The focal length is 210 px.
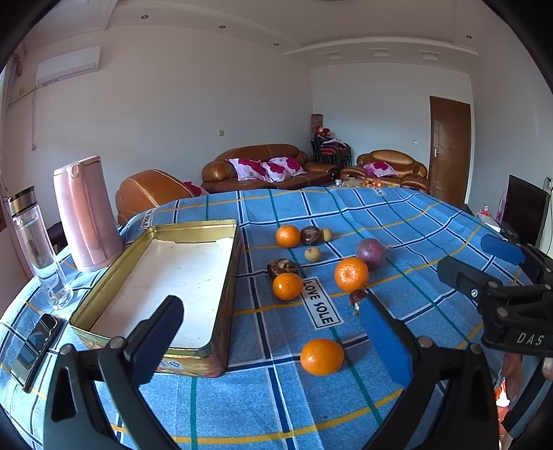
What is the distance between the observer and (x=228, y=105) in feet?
8.699

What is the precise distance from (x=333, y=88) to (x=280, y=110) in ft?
4.754

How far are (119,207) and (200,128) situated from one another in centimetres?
152.1

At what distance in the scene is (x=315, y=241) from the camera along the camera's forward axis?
1.281ft

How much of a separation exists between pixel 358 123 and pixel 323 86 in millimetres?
1170

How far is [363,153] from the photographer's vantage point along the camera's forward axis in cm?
379.1

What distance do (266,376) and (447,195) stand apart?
4.615 metres

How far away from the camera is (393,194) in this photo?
0.537 metres

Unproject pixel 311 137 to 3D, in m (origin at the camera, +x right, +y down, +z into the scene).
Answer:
(0.913, -2.183, 4.246)

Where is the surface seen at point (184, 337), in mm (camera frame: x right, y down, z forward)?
(-97, 114, 206)

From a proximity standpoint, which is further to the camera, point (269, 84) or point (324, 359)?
point (269, 84)

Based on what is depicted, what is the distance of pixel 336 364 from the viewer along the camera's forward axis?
156 mm

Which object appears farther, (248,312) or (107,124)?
(107,124)

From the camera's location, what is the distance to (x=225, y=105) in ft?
8.564

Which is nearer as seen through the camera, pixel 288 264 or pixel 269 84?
pixel 288 264

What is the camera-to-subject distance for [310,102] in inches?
155.73

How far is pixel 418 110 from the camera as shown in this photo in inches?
109.01

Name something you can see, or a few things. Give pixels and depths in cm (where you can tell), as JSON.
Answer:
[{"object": "door", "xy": [449, 149]}, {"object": "phone", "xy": [35, 346]}, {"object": "purple fruit", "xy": [371, 249], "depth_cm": 29.4}, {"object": "glass bottle", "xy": [36, 248]}, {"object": "pink kettle", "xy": [85, 215]}, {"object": "blue checked tablecloth", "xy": [397, 222], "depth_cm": 45.0}]
